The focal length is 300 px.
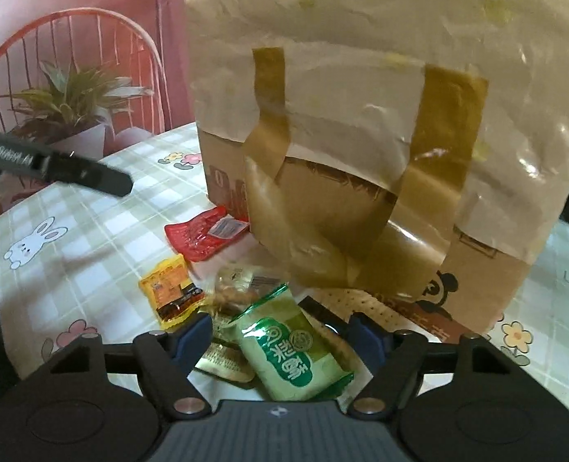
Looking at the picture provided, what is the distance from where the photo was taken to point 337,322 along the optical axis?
176 millimetres

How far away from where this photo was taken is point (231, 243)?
0.868 feet

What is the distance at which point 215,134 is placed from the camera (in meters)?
0.245

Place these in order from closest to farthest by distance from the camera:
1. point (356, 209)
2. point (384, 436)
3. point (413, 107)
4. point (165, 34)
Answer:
point (384, 436)
point (413, 107)
point (356, 209)
point (165, 34)

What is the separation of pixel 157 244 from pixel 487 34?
0.289m

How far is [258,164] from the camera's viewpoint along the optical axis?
165 millimetres

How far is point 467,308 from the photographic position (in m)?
0.140

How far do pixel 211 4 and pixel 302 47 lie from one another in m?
0.094

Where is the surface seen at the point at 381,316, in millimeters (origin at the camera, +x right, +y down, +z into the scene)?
(60, 52, 177)

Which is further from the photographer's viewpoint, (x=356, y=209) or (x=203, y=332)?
(x=356, y=209)

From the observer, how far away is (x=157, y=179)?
0.383m

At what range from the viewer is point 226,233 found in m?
0.258

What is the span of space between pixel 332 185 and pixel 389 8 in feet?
0.344

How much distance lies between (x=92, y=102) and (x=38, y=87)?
0.117m

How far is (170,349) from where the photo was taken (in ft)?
0.290

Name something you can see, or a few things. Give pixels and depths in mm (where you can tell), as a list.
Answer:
- gold wrapper (222, 361): 171 mm
- green packet (293, 353): 155 mm
- brownish clear packet (240, 287)

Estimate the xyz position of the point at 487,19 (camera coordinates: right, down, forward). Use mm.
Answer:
(76, -79, 74)

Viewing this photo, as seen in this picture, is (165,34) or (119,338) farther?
(165,34)
